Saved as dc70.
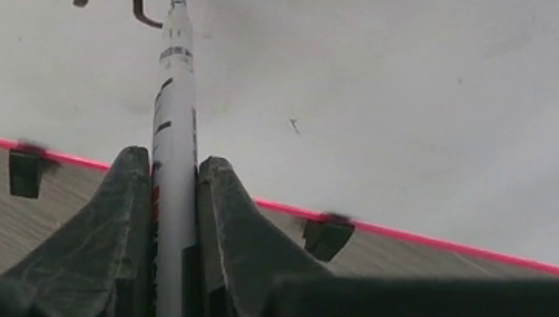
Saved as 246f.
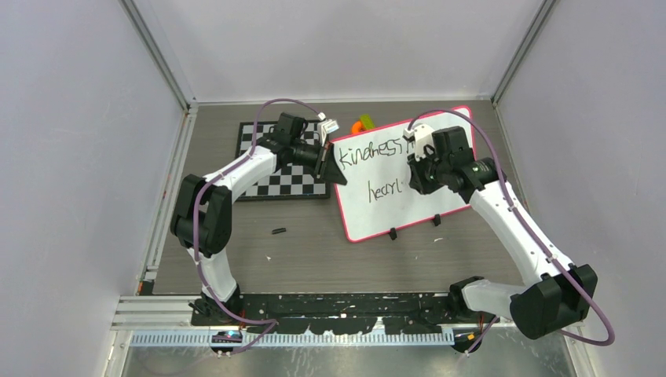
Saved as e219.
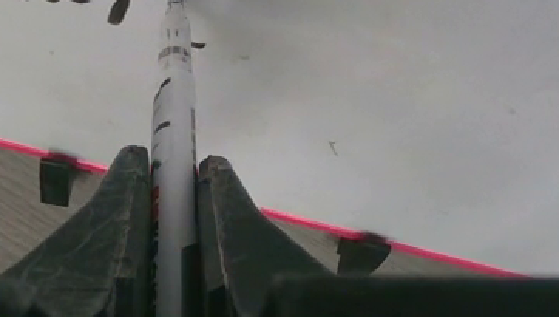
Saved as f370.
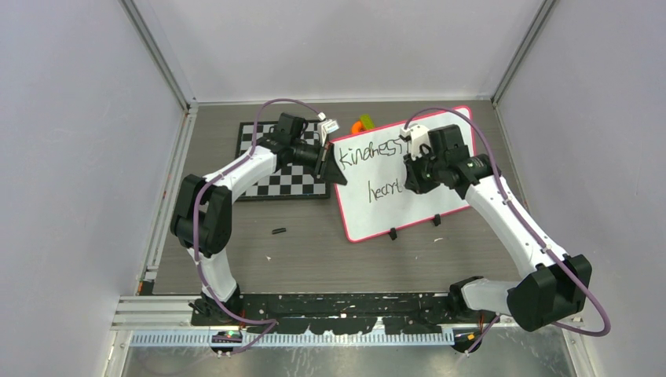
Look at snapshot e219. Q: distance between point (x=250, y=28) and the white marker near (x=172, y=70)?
42mm
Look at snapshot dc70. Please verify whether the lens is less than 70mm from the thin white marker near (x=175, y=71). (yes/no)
no
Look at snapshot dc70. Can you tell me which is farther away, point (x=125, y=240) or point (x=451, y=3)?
point (x=451, y=3)
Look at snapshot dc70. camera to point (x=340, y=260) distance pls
352mm
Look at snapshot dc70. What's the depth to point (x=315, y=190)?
293mm
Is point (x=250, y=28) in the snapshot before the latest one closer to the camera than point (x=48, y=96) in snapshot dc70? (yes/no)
yes
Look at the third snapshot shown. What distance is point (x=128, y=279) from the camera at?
84mm
